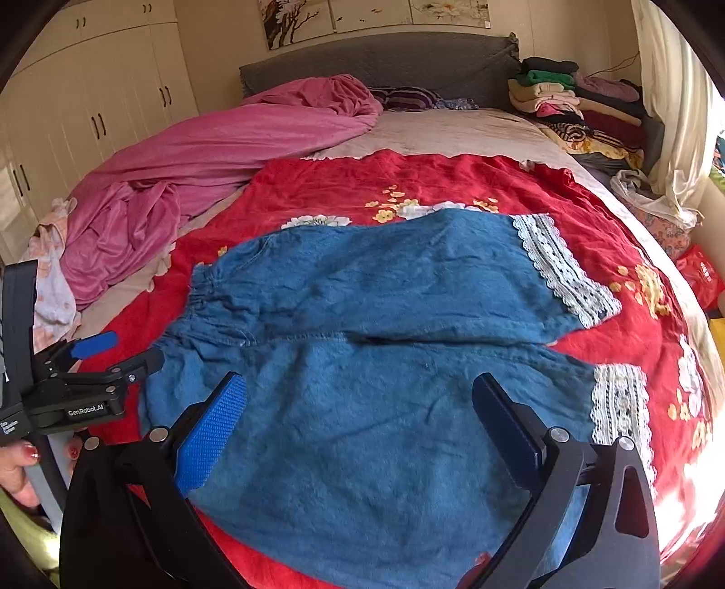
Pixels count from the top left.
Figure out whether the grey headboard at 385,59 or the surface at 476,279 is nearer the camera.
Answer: The surface at 476,279 is nearer.
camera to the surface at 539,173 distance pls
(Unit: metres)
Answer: Depth: 0.474 metres.
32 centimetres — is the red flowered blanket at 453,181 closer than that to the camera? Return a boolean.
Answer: False
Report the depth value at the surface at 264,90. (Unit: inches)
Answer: 66.4 inches, roughly.
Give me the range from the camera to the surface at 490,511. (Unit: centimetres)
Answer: Approximately 12.5 centimetres.
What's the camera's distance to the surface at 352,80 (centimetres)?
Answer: Looks like 104.4 centimetres.
